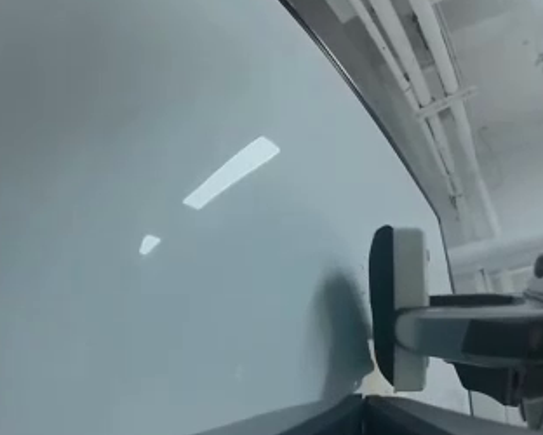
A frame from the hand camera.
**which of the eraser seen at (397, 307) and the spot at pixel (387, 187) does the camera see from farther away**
The spot at pixel (387, 187).

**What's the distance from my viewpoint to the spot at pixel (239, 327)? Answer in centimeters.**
11.4 cm.

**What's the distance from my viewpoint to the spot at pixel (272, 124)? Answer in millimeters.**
190 mm.

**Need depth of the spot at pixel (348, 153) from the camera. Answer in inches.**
10.8 in.

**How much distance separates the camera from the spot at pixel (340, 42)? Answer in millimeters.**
1495 mm.

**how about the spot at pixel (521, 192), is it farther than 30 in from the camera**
Yes.

